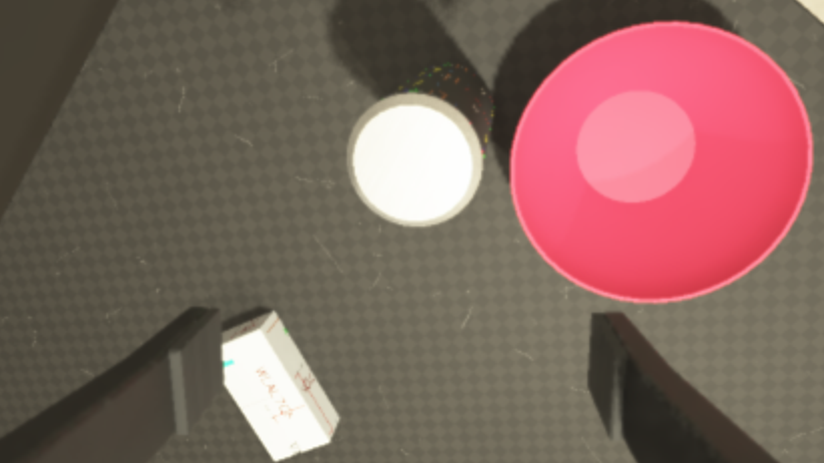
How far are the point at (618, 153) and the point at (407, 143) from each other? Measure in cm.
16.4
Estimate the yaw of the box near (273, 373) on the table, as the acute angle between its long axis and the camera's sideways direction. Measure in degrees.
62
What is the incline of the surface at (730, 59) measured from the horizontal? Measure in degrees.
61
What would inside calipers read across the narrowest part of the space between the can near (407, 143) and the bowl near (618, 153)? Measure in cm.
1.3
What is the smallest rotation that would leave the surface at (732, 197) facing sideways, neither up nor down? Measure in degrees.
39
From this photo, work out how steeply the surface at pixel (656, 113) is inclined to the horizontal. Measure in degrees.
0
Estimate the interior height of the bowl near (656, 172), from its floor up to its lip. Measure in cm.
5.2
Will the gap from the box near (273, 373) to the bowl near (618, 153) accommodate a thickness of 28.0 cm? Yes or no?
no
